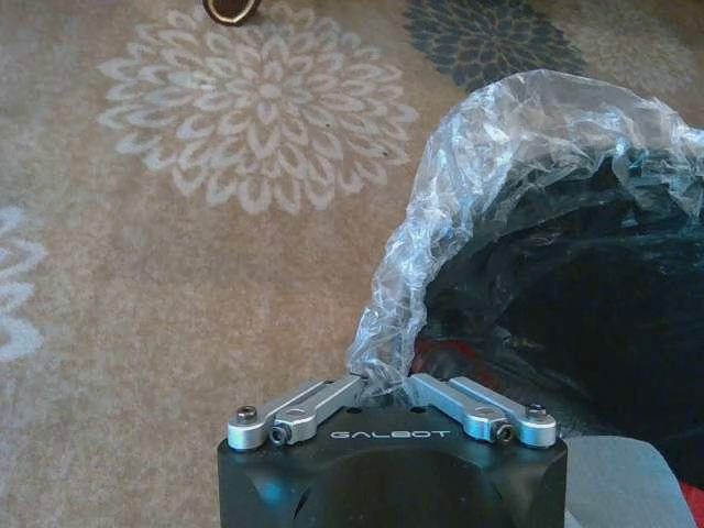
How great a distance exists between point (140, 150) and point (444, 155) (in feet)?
1.619

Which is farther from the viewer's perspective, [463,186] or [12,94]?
[12,94]

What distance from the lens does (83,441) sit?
38.7 cm

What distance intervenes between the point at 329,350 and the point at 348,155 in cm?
28.8

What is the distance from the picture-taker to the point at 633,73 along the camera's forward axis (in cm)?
88.6

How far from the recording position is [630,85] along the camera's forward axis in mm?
871

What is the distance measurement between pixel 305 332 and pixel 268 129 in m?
0.304

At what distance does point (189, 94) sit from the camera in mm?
611

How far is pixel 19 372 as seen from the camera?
15.83 inches

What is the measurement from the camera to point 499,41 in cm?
84.0

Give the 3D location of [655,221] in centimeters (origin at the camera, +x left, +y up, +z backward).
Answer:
(-14.7, 2.4, -21.0)

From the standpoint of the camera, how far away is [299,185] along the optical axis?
574 mm

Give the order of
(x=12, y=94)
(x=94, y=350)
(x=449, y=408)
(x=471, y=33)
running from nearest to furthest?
(x=449, y=408) < (x=94, y=350) < (x=12, y=94) < (x=471, y=33)

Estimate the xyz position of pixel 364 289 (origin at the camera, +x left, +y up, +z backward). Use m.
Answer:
(-0.013, -0.024, -0.522)

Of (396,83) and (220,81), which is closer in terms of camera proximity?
(220,81)

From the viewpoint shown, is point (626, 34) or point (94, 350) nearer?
point (94, 350)

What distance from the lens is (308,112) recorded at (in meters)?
0.641

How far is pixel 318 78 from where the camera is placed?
2.231 ft

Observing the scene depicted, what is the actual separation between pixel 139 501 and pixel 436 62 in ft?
2.519

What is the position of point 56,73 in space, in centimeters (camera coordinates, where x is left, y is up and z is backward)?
(40.1, 26.5, -57.8)

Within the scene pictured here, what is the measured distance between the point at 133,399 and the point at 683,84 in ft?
3.794

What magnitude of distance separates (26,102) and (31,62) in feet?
0.250

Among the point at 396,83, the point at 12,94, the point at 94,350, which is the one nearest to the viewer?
the point at 94,350
